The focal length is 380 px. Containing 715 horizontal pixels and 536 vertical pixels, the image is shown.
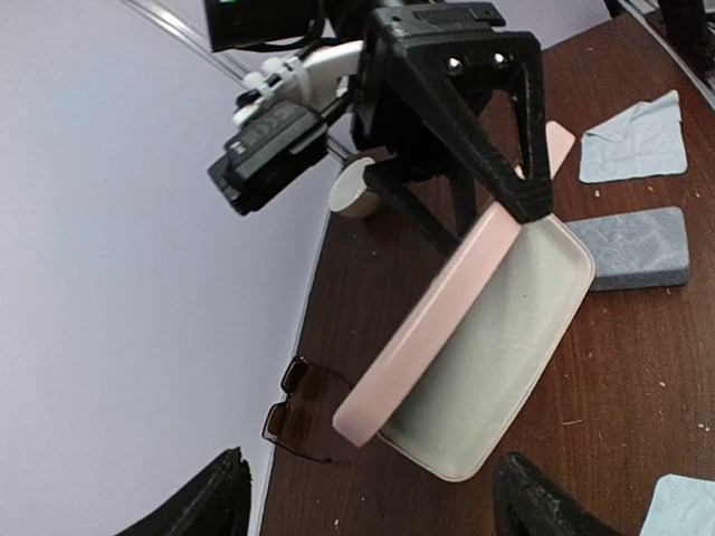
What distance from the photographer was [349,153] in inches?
36.04

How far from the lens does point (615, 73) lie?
1.337 ft

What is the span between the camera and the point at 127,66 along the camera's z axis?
55.6 centimetres

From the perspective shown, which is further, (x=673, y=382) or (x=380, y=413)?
(x=673, y=382)

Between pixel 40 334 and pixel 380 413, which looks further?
pixel 40 334

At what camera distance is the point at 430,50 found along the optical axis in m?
0.12

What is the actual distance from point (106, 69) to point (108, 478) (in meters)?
0.70

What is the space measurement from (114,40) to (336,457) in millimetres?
865

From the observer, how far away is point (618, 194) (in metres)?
0.34

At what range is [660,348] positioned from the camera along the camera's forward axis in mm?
254

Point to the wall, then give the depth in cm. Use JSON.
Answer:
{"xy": [113, 280], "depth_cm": 48.4}

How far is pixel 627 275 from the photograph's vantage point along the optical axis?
10.95 inches

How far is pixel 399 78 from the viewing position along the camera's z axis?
0.13 meters

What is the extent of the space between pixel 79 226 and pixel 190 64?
1.446 feet

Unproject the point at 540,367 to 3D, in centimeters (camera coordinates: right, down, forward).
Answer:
(9.9, 5.1, 19.6)

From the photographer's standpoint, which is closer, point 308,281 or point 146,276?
point 146,276

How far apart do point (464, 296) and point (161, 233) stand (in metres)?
0.58

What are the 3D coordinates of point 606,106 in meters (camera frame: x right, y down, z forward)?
(0.321, -0.232, 0.400)
